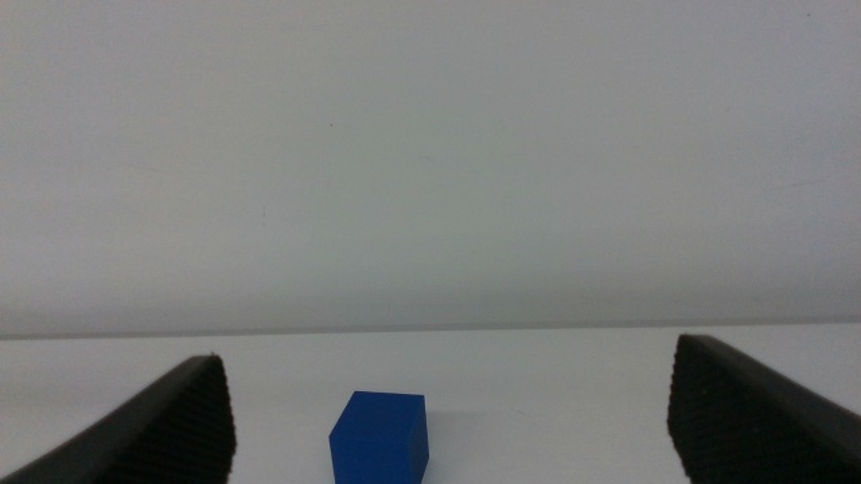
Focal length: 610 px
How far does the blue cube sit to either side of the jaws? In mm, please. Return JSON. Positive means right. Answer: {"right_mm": -35}
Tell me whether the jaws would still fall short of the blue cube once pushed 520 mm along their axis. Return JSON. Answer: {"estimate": false}
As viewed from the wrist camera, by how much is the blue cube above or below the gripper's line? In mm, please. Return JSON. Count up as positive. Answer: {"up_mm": -168}
